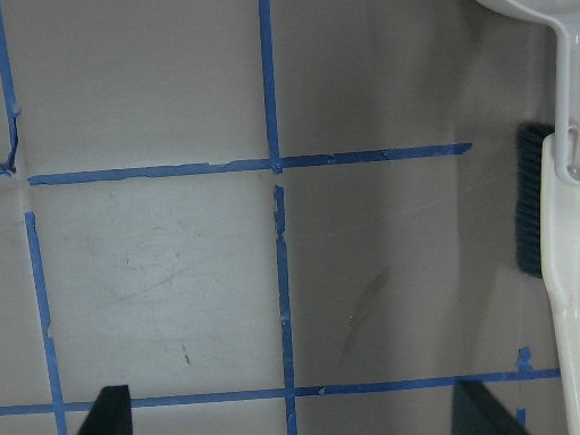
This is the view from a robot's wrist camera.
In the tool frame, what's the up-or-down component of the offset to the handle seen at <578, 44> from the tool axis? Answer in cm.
up: 15.6 cm
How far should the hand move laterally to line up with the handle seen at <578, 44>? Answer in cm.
right: 24.4 cm
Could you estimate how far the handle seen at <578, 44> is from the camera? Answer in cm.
41.0 cm
